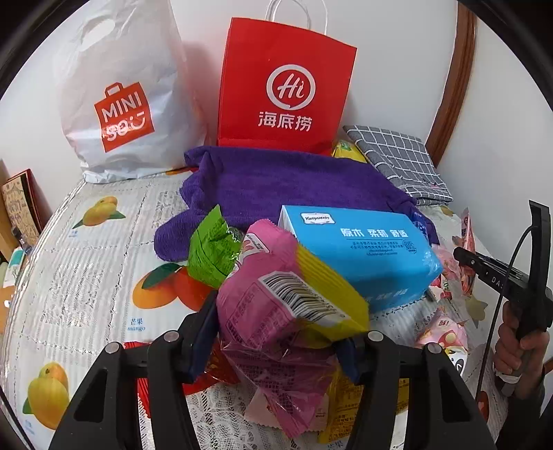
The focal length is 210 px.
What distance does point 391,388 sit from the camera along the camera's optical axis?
46 millimetres

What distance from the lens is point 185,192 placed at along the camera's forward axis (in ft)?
0.709

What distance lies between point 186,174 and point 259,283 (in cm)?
29.0

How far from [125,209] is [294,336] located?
0.267 metres

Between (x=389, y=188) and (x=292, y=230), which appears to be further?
(x=389, y=188)

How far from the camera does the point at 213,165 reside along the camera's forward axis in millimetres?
313

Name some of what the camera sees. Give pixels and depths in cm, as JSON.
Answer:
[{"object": "blue tissue pack", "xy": [359, 252], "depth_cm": 14.9}, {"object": "purple towel", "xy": [277, 179], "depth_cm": 33.3}, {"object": "green snack pack", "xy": [212, 252], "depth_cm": 14.8}, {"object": "white plastic bag", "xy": [121, 97], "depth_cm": 19.1}, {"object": "red paper bag", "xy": [283, 90], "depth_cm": 28.6}]

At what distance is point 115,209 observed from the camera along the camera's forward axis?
0.227 metres

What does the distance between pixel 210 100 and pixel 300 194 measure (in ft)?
0.905

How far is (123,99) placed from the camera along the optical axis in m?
0.195

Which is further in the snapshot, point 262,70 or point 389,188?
point 389,188

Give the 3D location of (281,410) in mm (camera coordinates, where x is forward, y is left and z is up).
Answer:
(79, -4, -82)

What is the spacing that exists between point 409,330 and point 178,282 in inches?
8.82

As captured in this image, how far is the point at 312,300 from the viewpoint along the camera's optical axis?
75mm

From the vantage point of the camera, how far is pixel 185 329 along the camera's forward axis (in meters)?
0.078

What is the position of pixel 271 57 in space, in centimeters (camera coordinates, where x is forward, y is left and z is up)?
(24.0, 0.1, 28.5)

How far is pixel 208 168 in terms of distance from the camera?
28.2cm

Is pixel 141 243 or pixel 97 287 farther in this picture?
pixel 141 243
